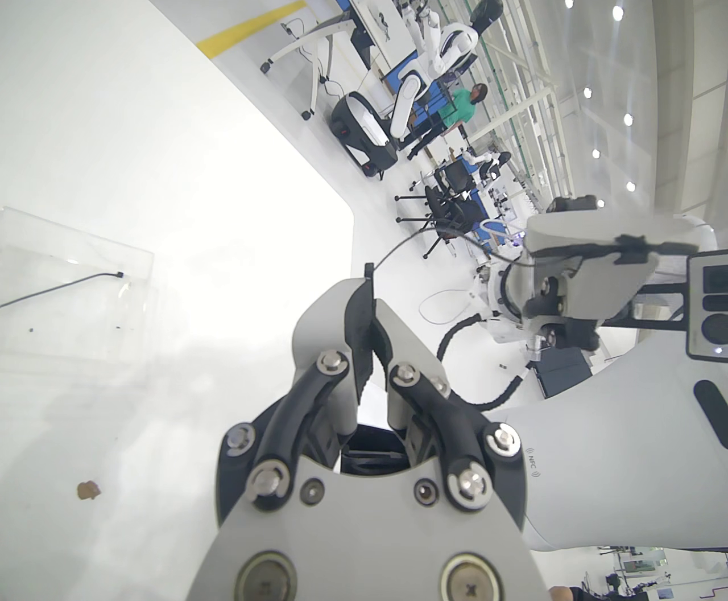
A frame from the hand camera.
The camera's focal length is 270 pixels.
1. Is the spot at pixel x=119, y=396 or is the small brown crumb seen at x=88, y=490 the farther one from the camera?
The spot at pixel x=119, y=396 is more distant.
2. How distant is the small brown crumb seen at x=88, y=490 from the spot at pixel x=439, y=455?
Approximately 0.24 m.
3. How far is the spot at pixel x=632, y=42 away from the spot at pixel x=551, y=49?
Close to 1.30 m.
